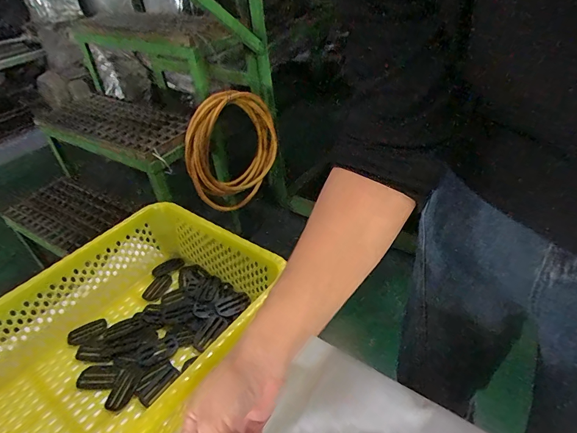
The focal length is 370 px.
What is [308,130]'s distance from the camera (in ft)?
4.743

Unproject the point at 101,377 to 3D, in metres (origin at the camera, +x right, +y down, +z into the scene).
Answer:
(-0.211, 0.181, 0.426)

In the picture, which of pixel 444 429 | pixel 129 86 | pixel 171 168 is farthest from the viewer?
pixel 129 86

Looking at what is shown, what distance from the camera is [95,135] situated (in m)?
1.170

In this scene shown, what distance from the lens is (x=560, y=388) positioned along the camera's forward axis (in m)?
0.406

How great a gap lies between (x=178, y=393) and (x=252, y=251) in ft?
0.580

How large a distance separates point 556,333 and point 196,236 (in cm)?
43.9

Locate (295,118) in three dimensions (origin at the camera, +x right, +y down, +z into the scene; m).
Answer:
(0.026, -0.365, 1.387)

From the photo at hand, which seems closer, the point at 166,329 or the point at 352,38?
the point at 166,329

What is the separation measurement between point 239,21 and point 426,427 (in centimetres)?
113.3

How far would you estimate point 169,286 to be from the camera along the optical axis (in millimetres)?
524

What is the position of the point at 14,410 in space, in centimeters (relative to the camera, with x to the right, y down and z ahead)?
(-29.3, 20.8, 40.7)

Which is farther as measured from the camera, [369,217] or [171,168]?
[171,168]

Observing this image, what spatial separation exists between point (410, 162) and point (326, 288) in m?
0.497

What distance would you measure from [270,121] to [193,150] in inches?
12.74

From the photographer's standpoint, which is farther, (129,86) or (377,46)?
(129,86)

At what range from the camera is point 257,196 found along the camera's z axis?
1.404 metres

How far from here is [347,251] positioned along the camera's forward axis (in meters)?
0.320

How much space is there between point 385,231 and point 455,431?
0.208 meters

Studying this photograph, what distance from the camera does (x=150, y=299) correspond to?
511mm

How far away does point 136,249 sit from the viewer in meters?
0.527

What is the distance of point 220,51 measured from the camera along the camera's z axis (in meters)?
1.130

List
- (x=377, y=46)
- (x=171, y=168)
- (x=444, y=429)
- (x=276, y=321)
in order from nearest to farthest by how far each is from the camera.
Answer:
(x=276, y=321), (x=444, y=429), (x=171, y=168), (x=377, y=46)
